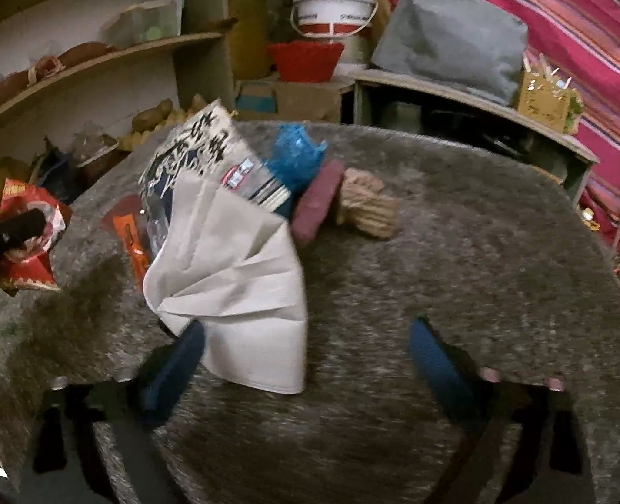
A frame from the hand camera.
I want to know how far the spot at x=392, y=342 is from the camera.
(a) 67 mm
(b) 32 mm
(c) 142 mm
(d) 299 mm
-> c
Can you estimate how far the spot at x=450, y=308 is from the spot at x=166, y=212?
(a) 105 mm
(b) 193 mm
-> b
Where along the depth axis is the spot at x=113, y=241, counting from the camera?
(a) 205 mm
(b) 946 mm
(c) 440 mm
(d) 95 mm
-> a
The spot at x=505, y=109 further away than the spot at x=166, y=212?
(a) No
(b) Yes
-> b
